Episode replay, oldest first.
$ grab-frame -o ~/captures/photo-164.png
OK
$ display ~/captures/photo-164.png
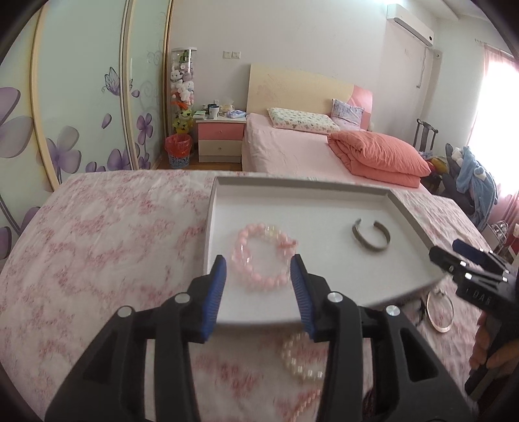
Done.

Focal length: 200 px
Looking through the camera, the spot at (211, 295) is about 3.1 in away.
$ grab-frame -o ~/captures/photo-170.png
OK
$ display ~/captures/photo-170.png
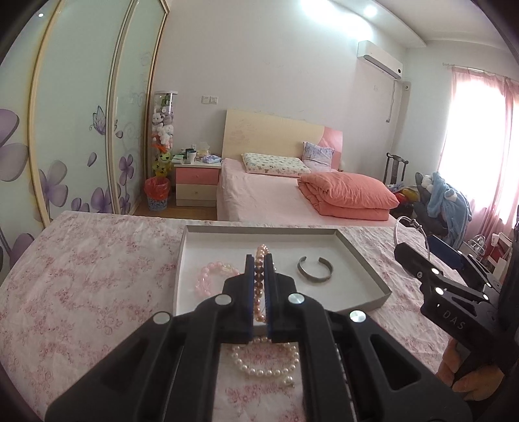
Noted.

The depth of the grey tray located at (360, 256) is 13.6 in.
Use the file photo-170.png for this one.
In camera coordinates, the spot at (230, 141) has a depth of 80.2 in.
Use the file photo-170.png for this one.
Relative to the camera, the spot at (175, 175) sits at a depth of 76.2 in.
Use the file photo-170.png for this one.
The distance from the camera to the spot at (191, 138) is 78.7 in.
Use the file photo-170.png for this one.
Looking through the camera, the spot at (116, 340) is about 6.1 in away.
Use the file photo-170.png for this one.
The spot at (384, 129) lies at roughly 96.1 in from the camera.
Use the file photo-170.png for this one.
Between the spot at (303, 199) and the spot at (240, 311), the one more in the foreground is the spot at (240, 311).
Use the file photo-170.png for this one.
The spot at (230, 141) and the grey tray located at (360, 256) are 77.0 in apart.
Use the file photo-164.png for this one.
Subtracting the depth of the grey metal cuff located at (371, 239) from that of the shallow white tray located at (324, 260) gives -1.4 in.
